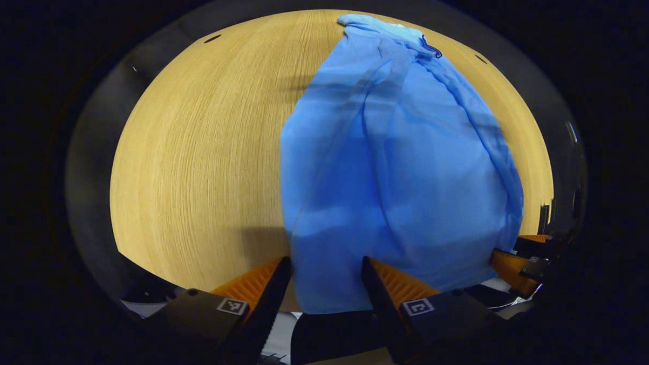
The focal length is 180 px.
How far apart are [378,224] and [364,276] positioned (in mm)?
55

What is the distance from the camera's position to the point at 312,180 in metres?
0.15

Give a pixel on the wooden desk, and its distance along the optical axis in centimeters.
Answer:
(196, 153), 16.1 centimeters

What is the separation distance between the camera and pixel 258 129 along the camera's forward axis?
0.531 ft

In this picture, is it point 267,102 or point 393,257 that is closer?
point 393,257

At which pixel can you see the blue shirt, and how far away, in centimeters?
[396, 170], 14.7 centimeters

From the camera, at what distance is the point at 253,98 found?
16.9cm

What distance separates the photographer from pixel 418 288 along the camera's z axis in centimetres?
8.1

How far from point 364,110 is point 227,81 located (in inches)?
7.77

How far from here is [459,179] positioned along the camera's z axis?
14.4 cm

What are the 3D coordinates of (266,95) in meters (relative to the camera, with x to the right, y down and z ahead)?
(-0.066, -0.114, 0.168)

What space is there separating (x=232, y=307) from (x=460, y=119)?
292 mm

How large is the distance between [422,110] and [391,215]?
0.13 meters

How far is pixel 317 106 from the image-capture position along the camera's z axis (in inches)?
6.30

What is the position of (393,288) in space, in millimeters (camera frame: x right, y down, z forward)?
(45, 78, 86)

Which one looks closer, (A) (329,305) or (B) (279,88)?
(A) (329,305)

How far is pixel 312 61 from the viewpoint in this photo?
0.18m

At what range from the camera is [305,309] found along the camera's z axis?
0.13 m
